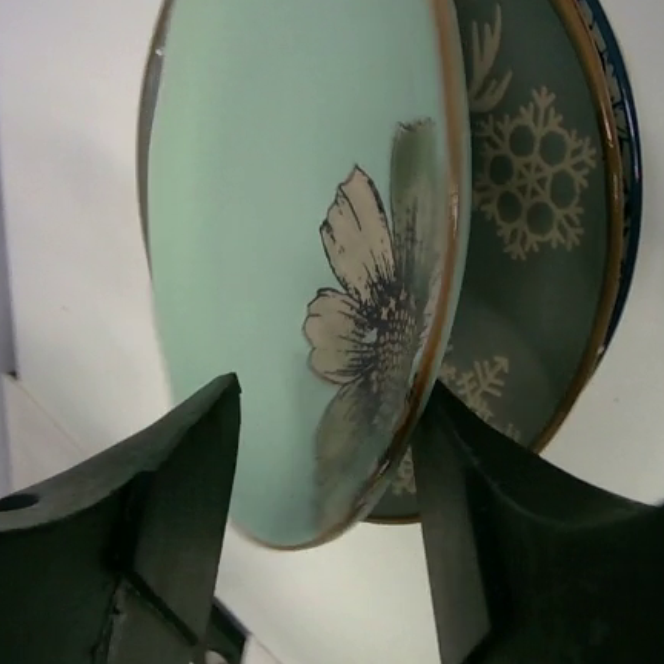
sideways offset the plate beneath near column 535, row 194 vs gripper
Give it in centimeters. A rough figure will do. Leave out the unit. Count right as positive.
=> 5
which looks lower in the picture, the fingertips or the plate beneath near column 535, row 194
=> the fingertips
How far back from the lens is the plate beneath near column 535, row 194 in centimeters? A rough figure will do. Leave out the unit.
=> 15
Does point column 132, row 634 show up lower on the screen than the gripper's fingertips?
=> yes
